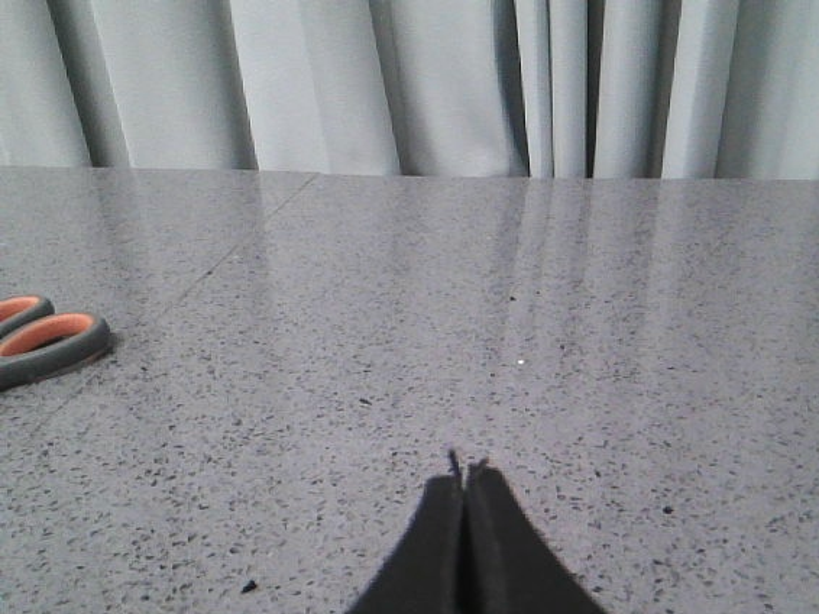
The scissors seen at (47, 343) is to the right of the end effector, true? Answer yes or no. no
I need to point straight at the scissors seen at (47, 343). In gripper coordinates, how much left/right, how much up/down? left: 19.7 cm, then down: 5.3 cm
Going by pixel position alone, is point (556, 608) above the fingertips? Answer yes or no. no
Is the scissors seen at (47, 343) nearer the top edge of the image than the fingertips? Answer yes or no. yes
